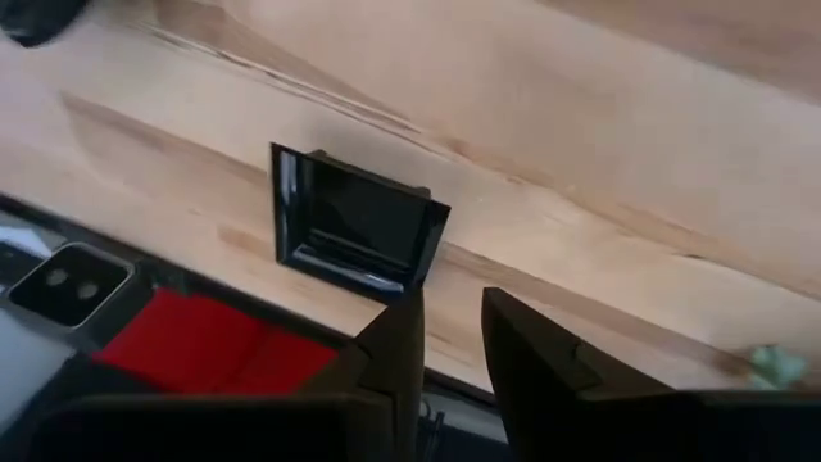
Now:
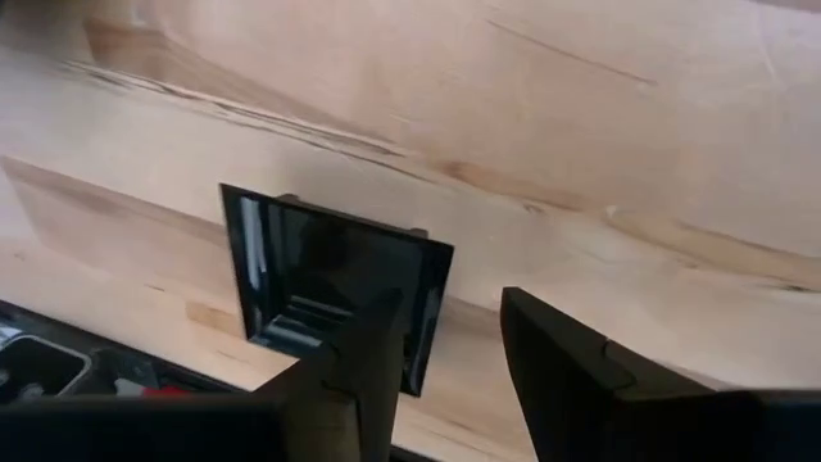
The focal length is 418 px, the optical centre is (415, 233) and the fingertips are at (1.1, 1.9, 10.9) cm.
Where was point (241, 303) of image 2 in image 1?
[276, 235]
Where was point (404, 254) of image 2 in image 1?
[410, 207]
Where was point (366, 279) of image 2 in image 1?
[379, 222]
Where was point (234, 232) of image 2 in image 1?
[275, 179]
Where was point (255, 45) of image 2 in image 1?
[305, 32]
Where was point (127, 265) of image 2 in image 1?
[169, 192]
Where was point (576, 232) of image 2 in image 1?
[543, 201]
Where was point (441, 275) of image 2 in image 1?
[438, 226]
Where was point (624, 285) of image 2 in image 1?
[574, 242]
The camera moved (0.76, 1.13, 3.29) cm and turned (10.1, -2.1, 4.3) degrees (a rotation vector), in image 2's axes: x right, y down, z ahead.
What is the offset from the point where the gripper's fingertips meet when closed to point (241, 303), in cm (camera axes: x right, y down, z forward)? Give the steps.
Match in image 1: (276, 235)
Lens distortion: small
Without the rotation = (276, 235) rotated by (-10.1, 2.1, -4.3) degrees = (294, 319)
Disparity in x = 294 - 241 = 53 px
Pixels from centre = 294 - 415 = -121 px
Depth = (focal length · move right - pixels from centre · move ahead) / disparity = (418 · 0.76 - (-121) · 3.29) / 53 = (317.68 - (-398.09)) / 53 = 715.77 / 53 = 13.5 cm
Right of the camera = (x - centre x) · depth / focal length = (241 - 415) · 13.5 / 418 = -5.6 cm
Down from the camera = (y - centre y) · depth / focal length = (303 - 233) · 13.5 / 418 = 2.3 cm
From the fingertips = (right, down, depth) - fingertips = (-5.6, 2.3, 13.5) - (1.1, 1.9, 10.9) = (-6.7, 0.4, 2.6) cm
Would the fingertips close on that exact spot? no
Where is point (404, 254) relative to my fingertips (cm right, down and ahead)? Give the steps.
Match in image 1: (410, 207)
Lens distortion: small
Without the rotation = (410, 207) rotated by (-10.1, 2.1, -4.3) degrees = (426, 281)
Disparity in y = 281 - 254 = 27 px
Pixels from centre = 281 - 233 = 48 px
Depth = (focal length · move down - pixels from centre · move ahead) / disparity = (418 · 1.13 - 48 · 3.29) / 27 = (472.34 - 157.92) / 27 = 314.42 / 27 = 11.6 cm
Right of the camera = (x - centre x) · depth / focal length = (404 - 415) · 11.6 / 418 = -0.3 cm
Down from the camera = (y - centre y) · depth / focal length = (254 - 233) · 11.6 / 418 = 0.6 cm
From the fingertips = (right, down, depth) - fingertips = (-0.3, 0.6, 11.6) - (1.1, 1.9, 10.9) = (-1.4, -1.3, 0.7) cm
Would the fingertips close on that exact spot? maybe
